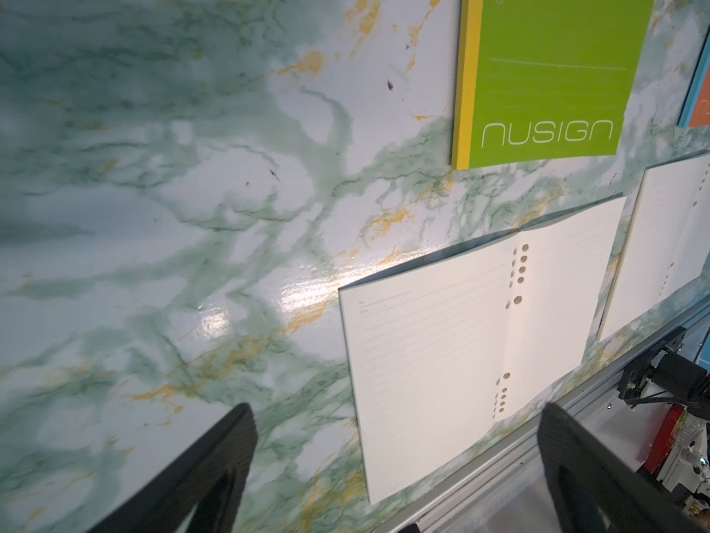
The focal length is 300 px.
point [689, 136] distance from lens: 28 cm
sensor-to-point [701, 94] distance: 25 cm
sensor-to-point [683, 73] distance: 23 cm
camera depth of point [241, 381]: 18 cm
